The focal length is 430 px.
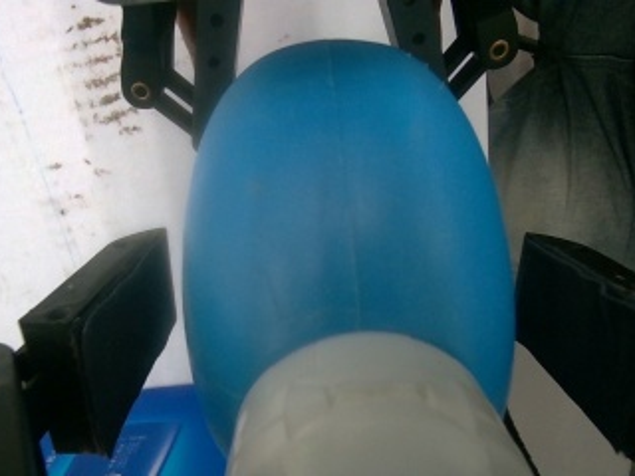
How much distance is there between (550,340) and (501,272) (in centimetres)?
3.1

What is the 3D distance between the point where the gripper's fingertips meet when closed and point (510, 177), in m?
0.369

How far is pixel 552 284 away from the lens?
0.294 ft

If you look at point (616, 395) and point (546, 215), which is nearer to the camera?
point (616, 395)

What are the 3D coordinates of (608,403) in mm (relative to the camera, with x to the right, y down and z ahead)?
(50, 29, 76)

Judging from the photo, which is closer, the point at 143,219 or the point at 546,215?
the point at 143,219

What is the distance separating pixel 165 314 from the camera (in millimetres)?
98

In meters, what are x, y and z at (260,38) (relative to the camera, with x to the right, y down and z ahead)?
(-0.035, -0.122, 0.262)

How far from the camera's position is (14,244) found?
0.981 ft

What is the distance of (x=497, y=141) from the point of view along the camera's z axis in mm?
456

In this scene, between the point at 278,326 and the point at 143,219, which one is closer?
the point at 278,326

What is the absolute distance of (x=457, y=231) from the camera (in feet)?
0.223

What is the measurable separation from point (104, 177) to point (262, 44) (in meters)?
0.138

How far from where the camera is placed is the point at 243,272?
0.080 m

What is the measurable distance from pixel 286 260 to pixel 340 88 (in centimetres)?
2.9

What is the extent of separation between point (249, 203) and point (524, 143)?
1.412 ft

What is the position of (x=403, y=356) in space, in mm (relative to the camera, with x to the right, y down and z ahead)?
(12, 16, 60)

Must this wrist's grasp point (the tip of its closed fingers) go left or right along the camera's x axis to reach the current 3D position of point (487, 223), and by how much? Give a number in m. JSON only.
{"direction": "right", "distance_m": 0.023}

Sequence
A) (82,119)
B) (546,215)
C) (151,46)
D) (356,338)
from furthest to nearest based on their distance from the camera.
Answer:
(546,215) → (82,119) → (151,46) → (356,338)

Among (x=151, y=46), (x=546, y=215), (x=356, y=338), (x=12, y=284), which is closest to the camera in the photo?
(x=356, y=338)

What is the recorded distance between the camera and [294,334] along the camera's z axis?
0.229 feet

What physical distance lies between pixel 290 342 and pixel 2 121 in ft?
0.977

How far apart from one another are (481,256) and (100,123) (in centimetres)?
27.7

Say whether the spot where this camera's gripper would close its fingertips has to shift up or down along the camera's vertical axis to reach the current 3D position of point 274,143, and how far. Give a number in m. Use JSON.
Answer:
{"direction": "up", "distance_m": 0.022}

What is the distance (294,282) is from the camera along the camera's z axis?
0.222 feet

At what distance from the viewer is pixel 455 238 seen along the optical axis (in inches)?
2.66

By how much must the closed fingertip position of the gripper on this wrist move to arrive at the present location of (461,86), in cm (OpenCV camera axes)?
(3.6, -5.1, 1.1)
